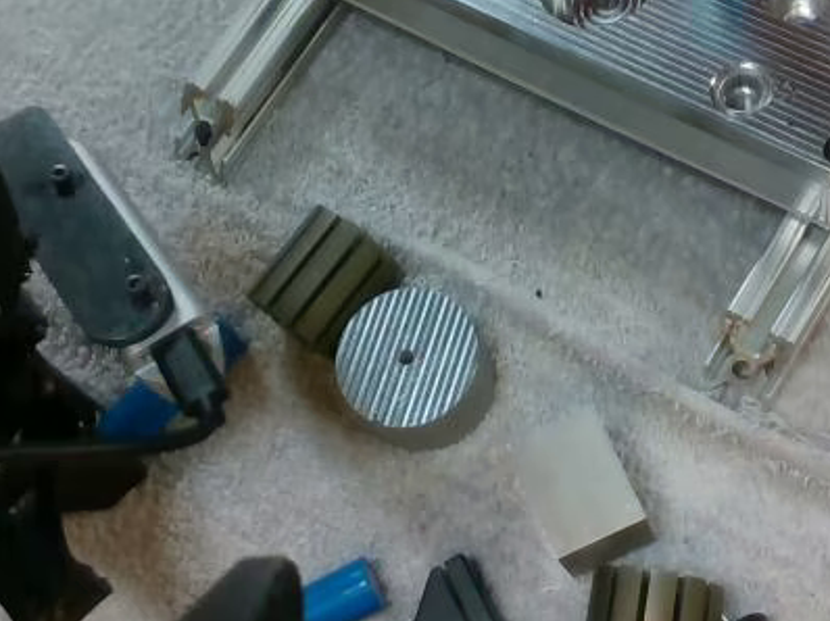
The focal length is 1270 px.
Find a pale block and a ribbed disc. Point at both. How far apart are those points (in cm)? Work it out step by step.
Pale block: pixel (576, 486), depth ≈ 38.6 cm
Ribbed disc: pixel (413, 361), depth ≈ 41.8 cm
Difference across the image ≈ 6.3 cm
Depth difference = 41.8 − 38.6 = 3.2 cm
Distance = √(difference across the image² + depth difference²) = √(6.3² + 3.2²) = 7.1 cm
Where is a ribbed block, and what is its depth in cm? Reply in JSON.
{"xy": [328, 280], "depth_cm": 43.0}
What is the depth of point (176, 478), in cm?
44.9
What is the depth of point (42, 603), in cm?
34.9
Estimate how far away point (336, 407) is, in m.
0.45
